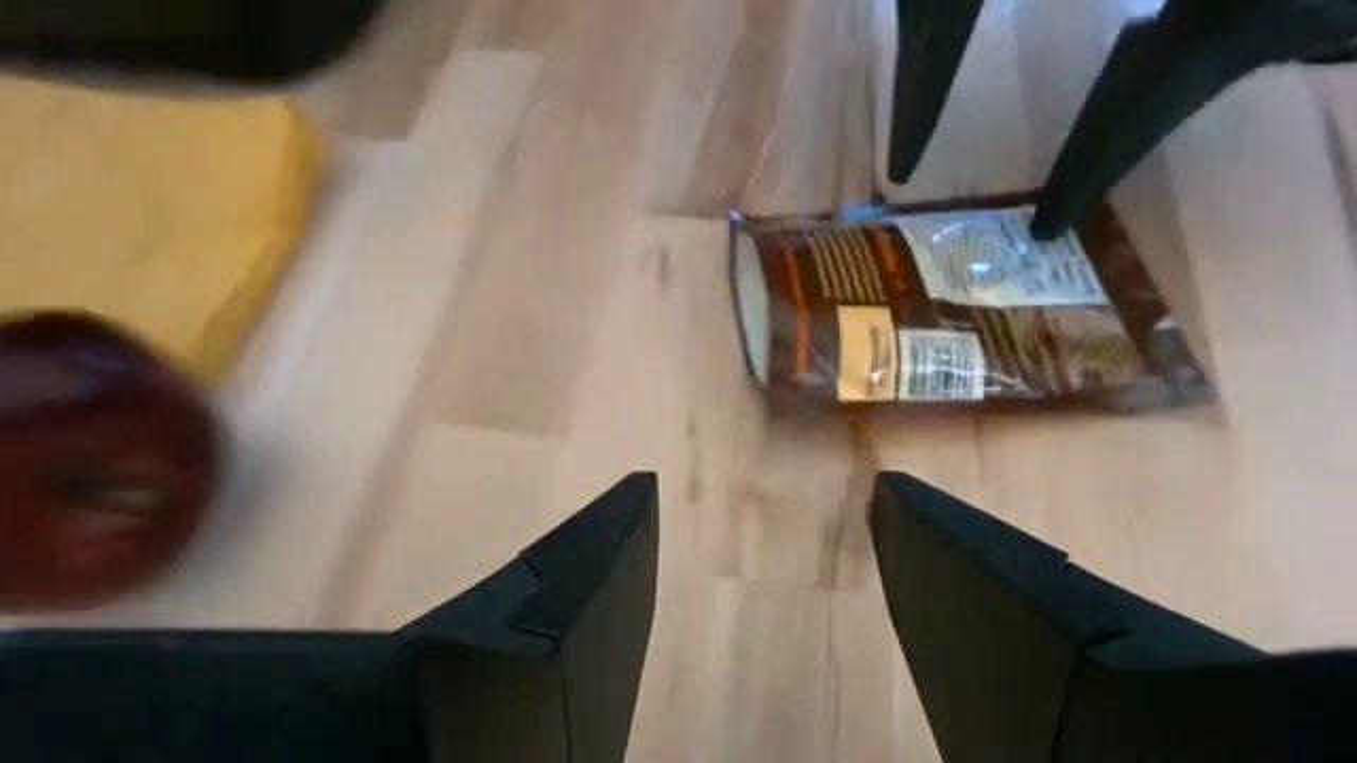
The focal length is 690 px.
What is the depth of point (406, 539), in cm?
18.5
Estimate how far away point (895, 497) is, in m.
0.095
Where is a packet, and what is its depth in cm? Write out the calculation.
Position in the image: (912, 308)
Endpoints: (737, 299), (1168, 305)
Size in the image = √((1168 − 737)² + (305 − 299)²) = 431 px
Physical size ≈ 12.6 cm
Depth = focal length × physical size ÷ size in the image = 690 × 12.6 ÷ 431 = 20.2 cm
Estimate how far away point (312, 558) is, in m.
0.183
